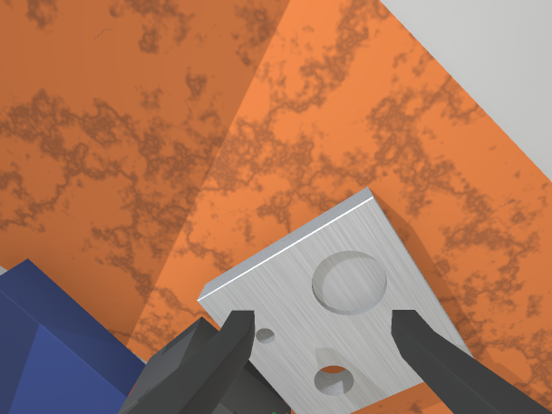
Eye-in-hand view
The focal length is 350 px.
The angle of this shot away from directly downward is 20°.
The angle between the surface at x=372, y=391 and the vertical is 90°.
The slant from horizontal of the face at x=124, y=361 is 90°.
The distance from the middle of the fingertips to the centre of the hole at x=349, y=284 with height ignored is 1.4 centimeters.
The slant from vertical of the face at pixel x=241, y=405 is 0°.
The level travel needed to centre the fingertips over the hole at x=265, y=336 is 4.1 centimeters.
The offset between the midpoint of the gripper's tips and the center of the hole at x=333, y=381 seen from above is 5.9 centimeters.
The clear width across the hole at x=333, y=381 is 2.2 centimeters.
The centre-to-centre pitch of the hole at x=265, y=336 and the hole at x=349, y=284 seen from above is 5.4 centimeters.
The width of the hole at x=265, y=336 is 1.0 centimeters.
